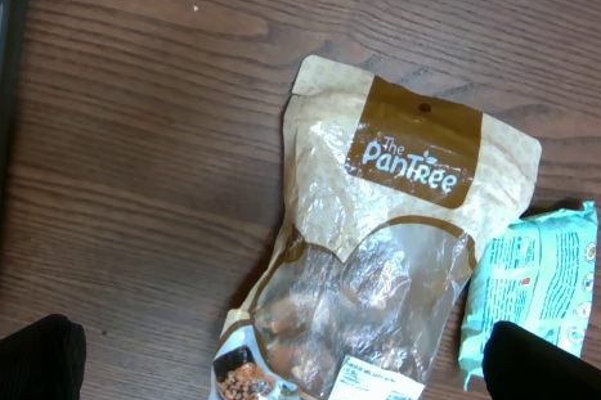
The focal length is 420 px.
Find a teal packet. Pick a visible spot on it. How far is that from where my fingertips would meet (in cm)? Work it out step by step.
Where the fingertips would meet: at (275, 340), depth ~ 9.5 cm
Teal packet: at (533, 277), depth ~ 25.4 cm
Ahead = object depth - fingertip depth = 25.4 - 9.5 = 15.9 cm
Right of the fingertips ~ 15.7 cm
Down from the fingertips ~ 1.8 cm
Straight-line distance = sqrt(ahead**2 + right**2 + down**2) = sqrt(15.9**2 + 15.7**2 + 1.8**2) = 22.4 cm
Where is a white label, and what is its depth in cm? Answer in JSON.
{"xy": [373, 392], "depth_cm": 24.9}
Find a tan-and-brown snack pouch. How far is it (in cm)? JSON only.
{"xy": [411, 171], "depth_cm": 23.2}
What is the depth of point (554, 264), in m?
0.253
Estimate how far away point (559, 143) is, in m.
0.269
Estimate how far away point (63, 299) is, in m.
0.270
